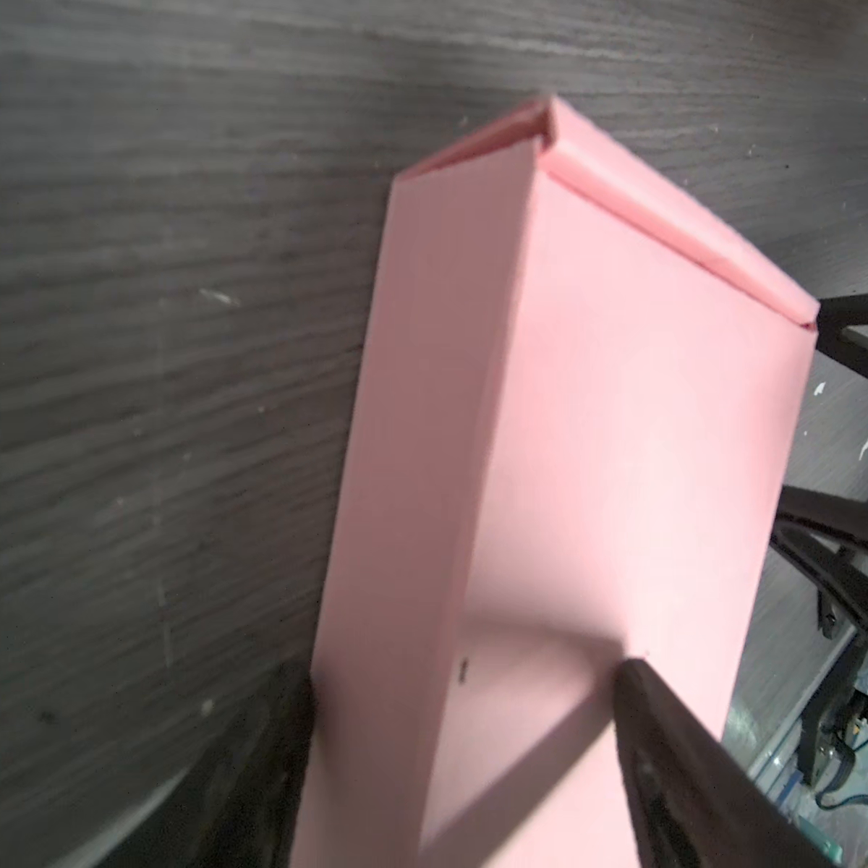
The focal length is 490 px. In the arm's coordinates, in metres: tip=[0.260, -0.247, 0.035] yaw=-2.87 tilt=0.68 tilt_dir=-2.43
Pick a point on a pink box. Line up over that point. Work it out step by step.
Pink box: at (588, 348)
Spot straight below the gripper: (454, 695)
Error right in the image ≈ 0.013 m
Error up in the image ≈ 0.063 m
Image right, in the arm's axes = (cos(yaw), sin(yaw)) = (cos(-2.87), sin(-2.87)) = (-0.963, -0.268)
Image up, in the arm's axes = (-sin(yaw), cos(yaw)) = (0.268, -0.963)
Move = error right * image right + error up * image up = 0.013 * (-0.963, -0.268) + 0.063 * (0.268, -0.963) = (0.004, -0.064) m
New position = tip + move = (0.260, -0.247) + (0.004, -0.064) = (0.264, -0.311) m
Distance to move = sqrt(0.004^2 + (-0.064)^2) = 0.064 m
Lined up before moving (within 0.02 m)? 0.064 >= 0.02, so no
